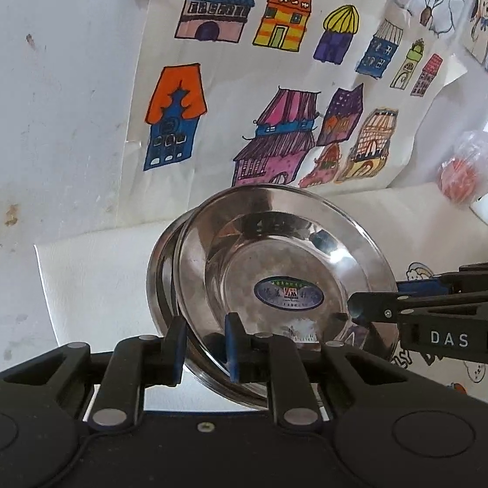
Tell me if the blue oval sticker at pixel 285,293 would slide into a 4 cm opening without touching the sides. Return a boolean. True
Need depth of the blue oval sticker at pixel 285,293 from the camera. 20.7 cm
